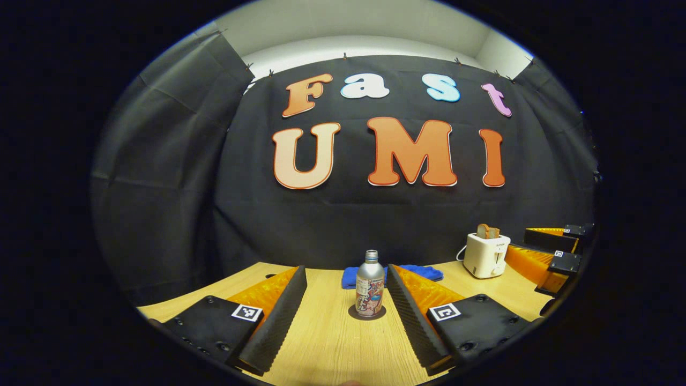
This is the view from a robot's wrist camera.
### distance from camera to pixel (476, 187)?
Around 57.4cm.

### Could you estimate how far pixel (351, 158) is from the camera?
Around 63.4cm.

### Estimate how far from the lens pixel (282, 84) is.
Around 83.9cm.

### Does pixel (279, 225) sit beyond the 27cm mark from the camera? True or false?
True.

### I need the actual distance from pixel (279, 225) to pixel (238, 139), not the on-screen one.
Around 56.8cm.

